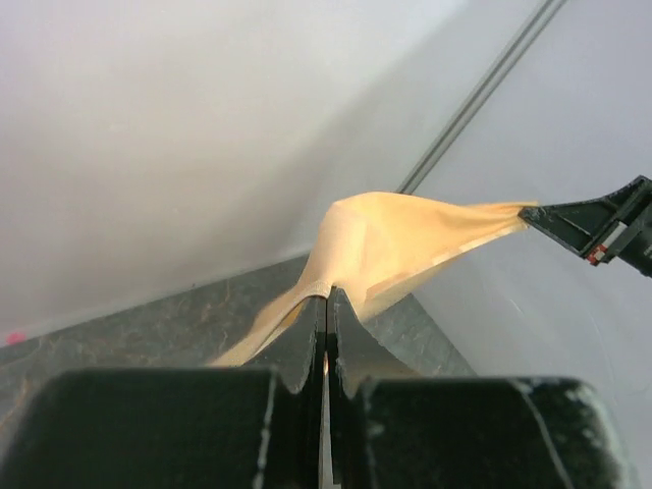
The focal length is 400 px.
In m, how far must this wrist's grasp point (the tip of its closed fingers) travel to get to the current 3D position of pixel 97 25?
0.329

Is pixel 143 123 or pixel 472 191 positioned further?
pixel 472 191

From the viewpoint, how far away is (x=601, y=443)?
3.0 cm

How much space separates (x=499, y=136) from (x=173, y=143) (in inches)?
25.29

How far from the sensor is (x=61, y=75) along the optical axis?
338 mm

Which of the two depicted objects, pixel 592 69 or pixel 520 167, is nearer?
pixel 592 69

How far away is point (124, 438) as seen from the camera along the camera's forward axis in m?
0.030

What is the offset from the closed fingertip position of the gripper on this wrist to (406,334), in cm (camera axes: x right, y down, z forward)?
(17.1, 18.1, 75.1)

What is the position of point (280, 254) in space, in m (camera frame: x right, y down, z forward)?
(-0.111, 0.017, 0.868)

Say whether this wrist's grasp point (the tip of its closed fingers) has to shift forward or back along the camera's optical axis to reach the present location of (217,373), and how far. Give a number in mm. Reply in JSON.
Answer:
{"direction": "back", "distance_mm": 116}

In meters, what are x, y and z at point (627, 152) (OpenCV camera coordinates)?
(0.504, -0.160, 0.673)

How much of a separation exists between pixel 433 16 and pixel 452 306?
0.636m

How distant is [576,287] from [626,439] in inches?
12.22

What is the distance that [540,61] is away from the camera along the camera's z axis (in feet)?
2.405

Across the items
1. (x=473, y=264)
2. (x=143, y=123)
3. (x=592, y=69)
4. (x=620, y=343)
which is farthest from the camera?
(x=473, y=264)

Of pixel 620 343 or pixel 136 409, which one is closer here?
pixel 136 409

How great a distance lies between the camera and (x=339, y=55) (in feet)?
1.693

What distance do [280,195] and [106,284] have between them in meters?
0.304

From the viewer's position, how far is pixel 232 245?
2.375 feet

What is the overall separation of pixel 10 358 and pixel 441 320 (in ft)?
2.728

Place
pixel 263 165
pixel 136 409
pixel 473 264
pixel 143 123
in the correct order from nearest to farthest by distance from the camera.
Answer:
pixel 136 409 → pixel 143 123 → pixel 263 165 → pixel 473 264

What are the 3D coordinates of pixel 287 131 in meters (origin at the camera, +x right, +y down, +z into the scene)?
(-0.063, -0.164, 0.572)

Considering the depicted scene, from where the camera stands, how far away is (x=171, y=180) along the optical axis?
0.510 meters

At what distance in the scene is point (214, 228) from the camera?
650 millimetres

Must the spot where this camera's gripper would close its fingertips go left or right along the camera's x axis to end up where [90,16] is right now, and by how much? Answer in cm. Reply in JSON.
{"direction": "left", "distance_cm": 19.3}

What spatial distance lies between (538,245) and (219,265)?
0.634 metres

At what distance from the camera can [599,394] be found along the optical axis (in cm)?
78.2
